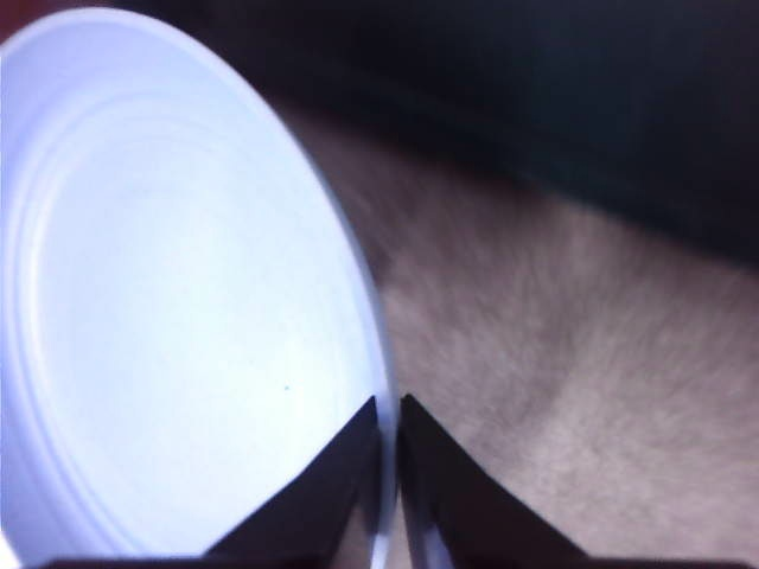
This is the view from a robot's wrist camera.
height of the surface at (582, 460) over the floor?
0 centimetres.

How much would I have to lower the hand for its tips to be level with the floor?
5 centimetres.

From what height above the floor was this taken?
16 centimetres.

